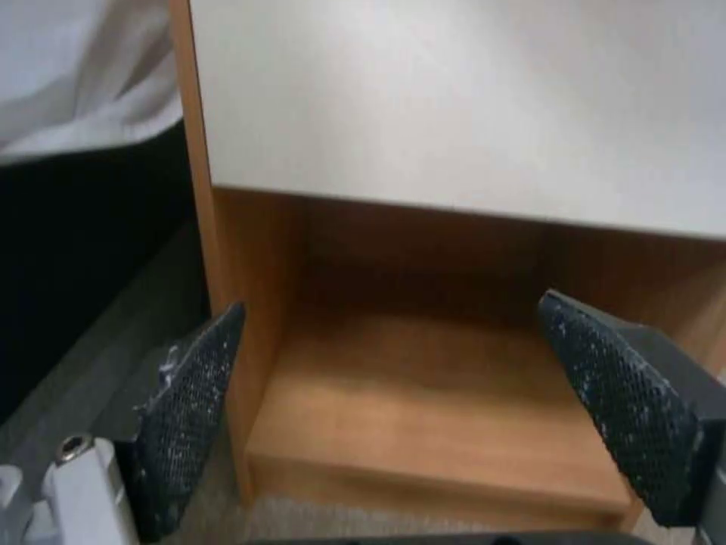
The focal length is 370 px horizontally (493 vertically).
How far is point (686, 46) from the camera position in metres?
0.198

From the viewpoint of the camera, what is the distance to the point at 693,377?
0.255 ft

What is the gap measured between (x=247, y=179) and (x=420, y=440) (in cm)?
26.0

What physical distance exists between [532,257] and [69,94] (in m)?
0.572

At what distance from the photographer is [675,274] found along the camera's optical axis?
313 millimetres

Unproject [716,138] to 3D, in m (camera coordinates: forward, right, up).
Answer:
(0.214, 0.209, 0.062)

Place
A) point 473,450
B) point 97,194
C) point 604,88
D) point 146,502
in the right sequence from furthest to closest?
point 473,450, point 97,194, point 604,88, point 146,502

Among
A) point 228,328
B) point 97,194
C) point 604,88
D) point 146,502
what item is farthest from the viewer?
point 97,194

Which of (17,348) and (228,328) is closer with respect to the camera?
(228,328)

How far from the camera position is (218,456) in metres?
0.426

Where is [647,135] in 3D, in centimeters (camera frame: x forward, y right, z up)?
(21.7, 17.0, 6.4)

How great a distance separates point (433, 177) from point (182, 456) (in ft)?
0.639

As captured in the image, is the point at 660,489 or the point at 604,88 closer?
the point at 660,489

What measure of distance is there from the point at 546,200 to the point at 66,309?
34.1 centimetres

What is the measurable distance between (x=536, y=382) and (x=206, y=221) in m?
0.391

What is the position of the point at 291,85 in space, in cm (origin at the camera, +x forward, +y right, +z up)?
(22.6, -4.4, 8.9)

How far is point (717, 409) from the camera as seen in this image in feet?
0.229

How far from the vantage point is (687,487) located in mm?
71

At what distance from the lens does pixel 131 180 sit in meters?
0.319

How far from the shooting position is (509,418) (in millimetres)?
405

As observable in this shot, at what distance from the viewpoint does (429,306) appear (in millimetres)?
531

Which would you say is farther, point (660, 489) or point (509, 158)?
point (509, 158)

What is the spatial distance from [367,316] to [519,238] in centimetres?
25.7
